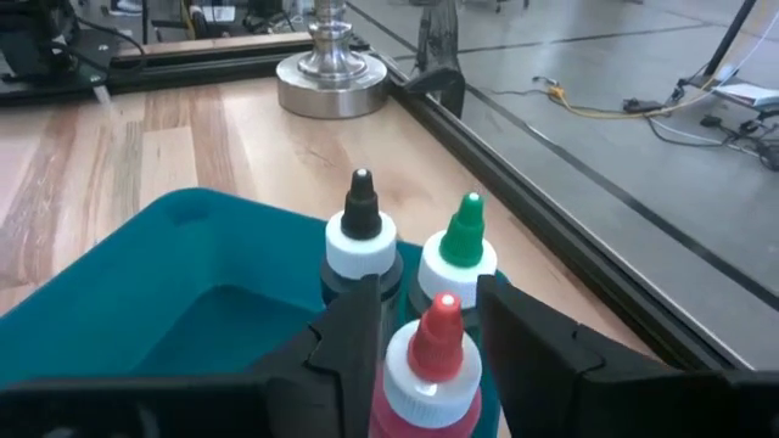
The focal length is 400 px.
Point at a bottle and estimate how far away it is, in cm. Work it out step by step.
Pixel: (360, 230)
Edges: (326, 259), (402, 264)
Span in pixels = √((402 - 326)² + (264 - 259)²) = 76 px
Real span ≈ 2.9 cm
Distance = focal length · real span / span in pixels = 400 · 2.9 / 76 = 15.3 cm
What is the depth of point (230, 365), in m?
0.206
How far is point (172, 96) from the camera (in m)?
0.451
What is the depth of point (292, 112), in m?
0.434
